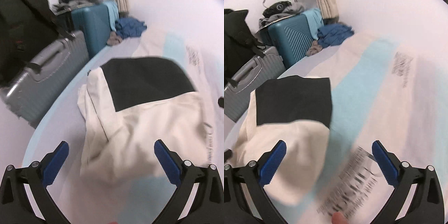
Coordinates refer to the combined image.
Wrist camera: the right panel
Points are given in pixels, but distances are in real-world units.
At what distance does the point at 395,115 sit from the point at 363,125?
0.403 ft

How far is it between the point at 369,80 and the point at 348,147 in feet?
0.907

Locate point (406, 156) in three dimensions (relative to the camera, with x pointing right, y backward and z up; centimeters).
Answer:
(20.9, -24.5, -13.1)

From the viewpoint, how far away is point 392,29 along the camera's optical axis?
462 mm

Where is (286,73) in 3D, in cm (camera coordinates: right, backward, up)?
(-24.2, -46.4, 19.0)

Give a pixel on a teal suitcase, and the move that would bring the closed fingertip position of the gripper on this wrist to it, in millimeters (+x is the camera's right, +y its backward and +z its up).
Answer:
(291, 43), offset (-260, -383, 457)

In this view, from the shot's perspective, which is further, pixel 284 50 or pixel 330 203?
pixel 284 50

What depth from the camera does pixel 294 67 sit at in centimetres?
48.4

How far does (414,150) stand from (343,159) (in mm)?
226

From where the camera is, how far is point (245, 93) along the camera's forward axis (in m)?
0.460

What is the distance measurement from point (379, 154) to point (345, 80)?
0.356 m

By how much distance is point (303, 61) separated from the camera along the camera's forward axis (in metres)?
0.511

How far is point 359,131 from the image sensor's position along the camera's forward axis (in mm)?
300

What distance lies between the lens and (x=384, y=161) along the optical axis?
0.257 feet

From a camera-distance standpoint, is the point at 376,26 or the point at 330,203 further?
the point at 376,26

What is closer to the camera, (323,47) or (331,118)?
(331,118)

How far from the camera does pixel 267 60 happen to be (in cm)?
48.0

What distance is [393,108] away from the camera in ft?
1.095
